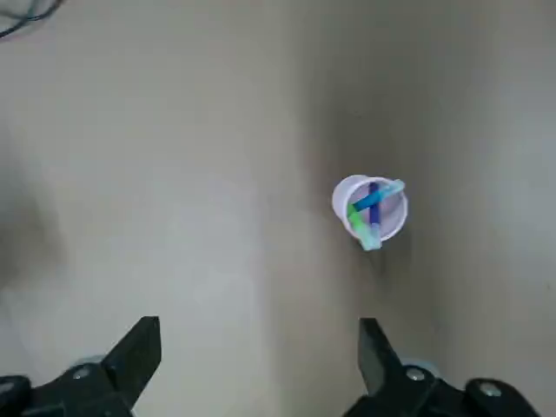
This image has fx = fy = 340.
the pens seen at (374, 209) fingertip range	37.6 cm
